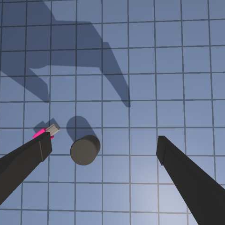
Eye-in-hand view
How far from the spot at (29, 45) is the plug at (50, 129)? About 13.6 centimetres apart.
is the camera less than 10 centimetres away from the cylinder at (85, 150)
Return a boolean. false
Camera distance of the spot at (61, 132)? That's 19.0 centimetres.
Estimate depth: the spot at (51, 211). I'd estimate 18.6 centimetres.
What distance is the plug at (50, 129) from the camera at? 17.9 centimetres or so.
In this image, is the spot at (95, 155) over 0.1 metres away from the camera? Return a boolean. true
